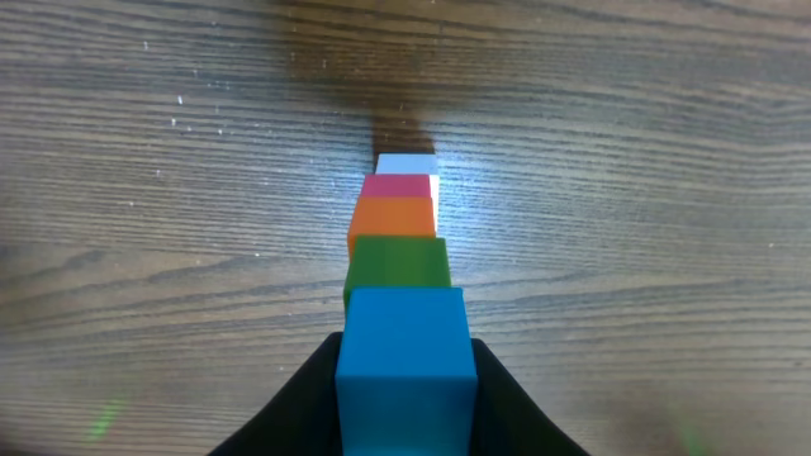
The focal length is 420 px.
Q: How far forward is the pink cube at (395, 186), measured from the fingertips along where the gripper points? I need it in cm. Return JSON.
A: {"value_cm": 6}
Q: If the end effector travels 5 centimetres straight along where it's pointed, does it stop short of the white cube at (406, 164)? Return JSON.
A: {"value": true}
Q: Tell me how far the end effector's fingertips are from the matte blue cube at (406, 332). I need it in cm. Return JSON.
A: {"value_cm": 2}
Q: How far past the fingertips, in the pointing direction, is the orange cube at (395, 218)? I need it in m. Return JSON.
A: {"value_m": 0.04}
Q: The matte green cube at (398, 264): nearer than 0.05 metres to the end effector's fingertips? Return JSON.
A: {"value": true}
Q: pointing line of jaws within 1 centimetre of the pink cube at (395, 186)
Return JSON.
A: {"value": false}
